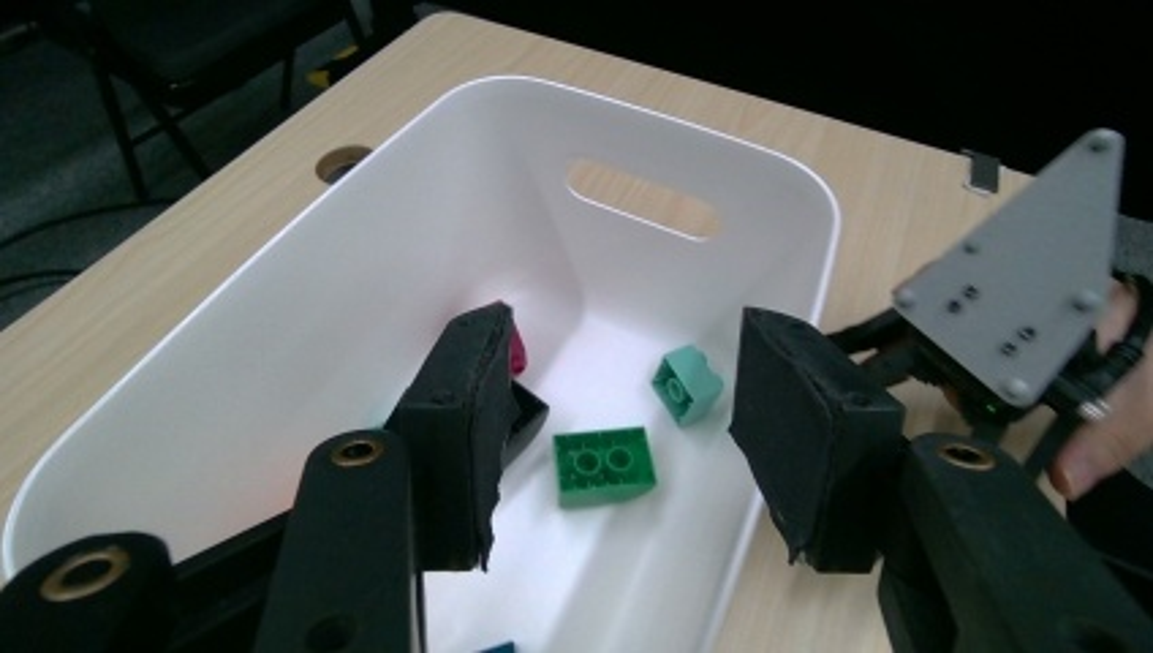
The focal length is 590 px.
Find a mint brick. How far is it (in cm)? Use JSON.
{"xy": [686, 382], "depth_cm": 30.9}
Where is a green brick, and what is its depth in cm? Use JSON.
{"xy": [607, 463], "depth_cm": 28.9}
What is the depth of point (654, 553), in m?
0.285
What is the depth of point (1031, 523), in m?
0.058
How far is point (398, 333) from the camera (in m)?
0.302
